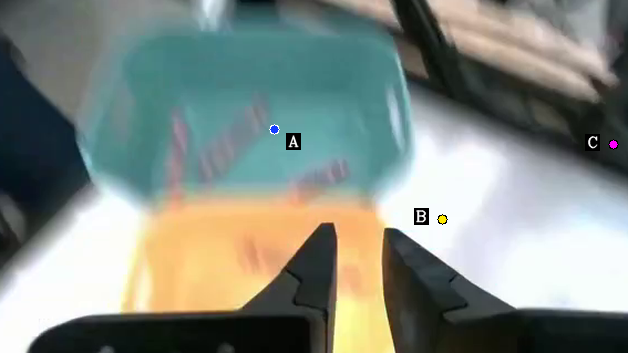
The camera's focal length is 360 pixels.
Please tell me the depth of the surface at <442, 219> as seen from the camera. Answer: approximately 29.4 cm
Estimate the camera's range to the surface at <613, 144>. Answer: approximately 30.1 cm
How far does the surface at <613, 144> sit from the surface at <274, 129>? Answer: approximately 29.8 cm
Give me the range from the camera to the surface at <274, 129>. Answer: approximately 31.5 cm
